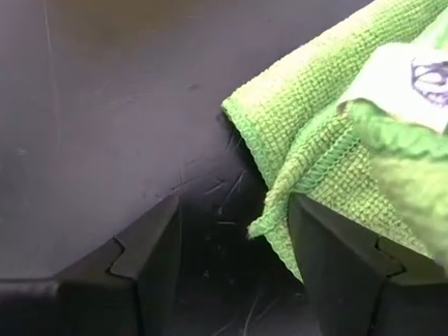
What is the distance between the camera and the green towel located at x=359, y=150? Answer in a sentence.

The camera is separated from the green towel located at x=359, y=150 by 11.3 centimeters.

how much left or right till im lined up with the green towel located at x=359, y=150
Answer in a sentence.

The lateral move that lines the hand up with the green towel located at x=359, y=150 is 4.2 centimeters right.

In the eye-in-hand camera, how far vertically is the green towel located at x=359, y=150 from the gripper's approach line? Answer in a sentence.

The gripper-frame vertical offset from the gripper line to the green towel located at x=359, y=150 comes out to 1.7 centimeters up.

